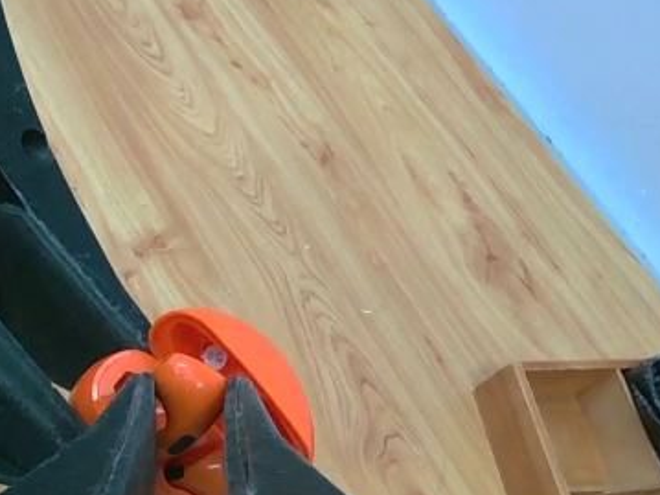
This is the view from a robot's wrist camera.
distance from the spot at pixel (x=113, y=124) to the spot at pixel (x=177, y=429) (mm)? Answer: 437
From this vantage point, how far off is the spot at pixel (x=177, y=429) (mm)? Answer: 137
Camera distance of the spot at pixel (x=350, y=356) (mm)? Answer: 502
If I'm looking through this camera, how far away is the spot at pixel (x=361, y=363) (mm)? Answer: 502
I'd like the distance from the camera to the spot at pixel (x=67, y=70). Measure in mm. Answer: 544
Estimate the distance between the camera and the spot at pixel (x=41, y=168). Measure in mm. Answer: 162
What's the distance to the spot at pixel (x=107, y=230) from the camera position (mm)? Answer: 477
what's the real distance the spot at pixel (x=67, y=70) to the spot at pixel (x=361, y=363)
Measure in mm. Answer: 316
